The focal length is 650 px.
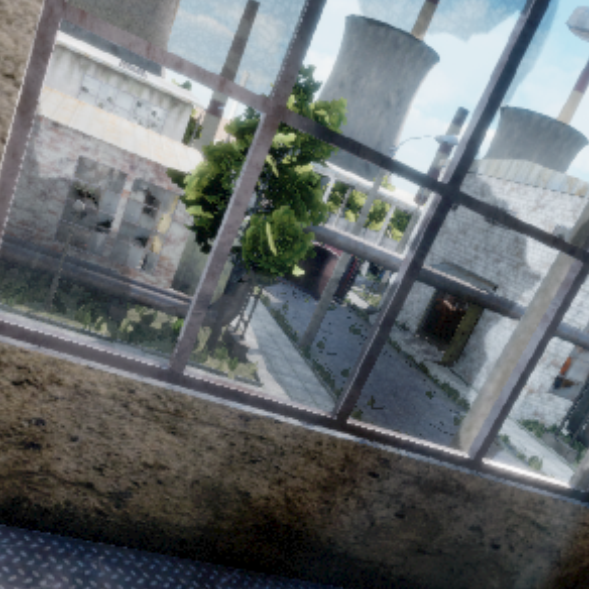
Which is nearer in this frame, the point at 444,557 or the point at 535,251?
the point at 444,557

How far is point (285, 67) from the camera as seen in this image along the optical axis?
2833 mm

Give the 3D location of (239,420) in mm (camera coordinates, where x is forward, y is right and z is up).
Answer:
(3138, -280, -640)

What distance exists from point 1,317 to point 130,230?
3421cm

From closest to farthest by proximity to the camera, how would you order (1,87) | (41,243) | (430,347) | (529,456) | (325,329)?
(1,87) → (41,243) → (529,456) → (325,329) → (430,347)

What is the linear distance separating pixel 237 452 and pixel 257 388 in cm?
1759

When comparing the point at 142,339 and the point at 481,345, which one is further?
the point at 481,345

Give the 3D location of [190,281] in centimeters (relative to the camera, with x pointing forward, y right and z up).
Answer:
(2812, -454, 38)

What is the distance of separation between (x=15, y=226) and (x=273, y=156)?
9764mm

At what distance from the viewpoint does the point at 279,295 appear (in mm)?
37959

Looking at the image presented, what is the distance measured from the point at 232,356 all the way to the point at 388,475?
63.3ft

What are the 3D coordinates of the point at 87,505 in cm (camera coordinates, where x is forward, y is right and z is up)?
(305, -103, -105)

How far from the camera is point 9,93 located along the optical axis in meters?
2.52

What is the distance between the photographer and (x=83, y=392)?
2.90 m

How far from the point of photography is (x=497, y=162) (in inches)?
1626

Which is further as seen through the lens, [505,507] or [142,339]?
[142,339]

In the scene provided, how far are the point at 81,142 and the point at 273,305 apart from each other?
14.4m

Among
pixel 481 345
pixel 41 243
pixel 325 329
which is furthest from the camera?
pixel 481 345

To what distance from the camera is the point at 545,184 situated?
3630cm

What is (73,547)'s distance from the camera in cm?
300

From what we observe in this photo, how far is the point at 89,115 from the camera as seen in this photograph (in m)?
25.7

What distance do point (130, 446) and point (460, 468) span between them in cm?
187

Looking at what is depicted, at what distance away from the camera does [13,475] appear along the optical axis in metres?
2.91
